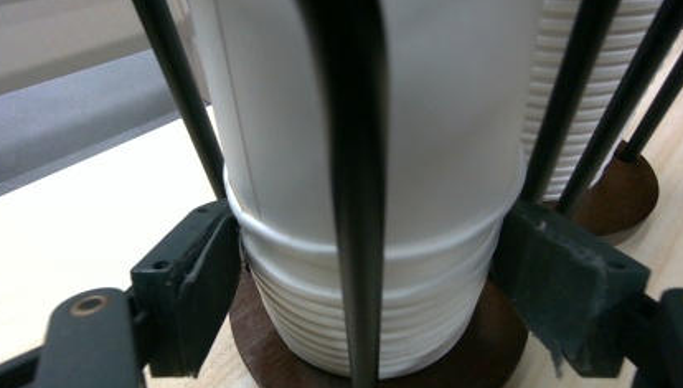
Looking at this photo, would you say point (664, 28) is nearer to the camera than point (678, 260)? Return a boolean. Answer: True
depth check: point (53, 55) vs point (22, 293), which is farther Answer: Point (53, 55)
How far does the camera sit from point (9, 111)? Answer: 1663 mm
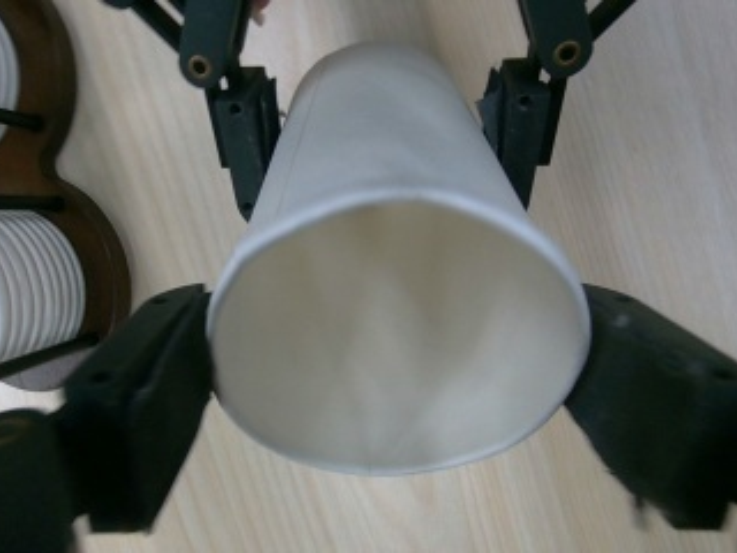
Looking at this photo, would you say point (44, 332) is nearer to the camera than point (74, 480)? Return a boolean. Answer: False
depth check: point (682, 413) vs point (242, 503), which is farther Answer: Point (242, 503)
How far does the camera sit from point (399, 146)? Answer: 74 mm
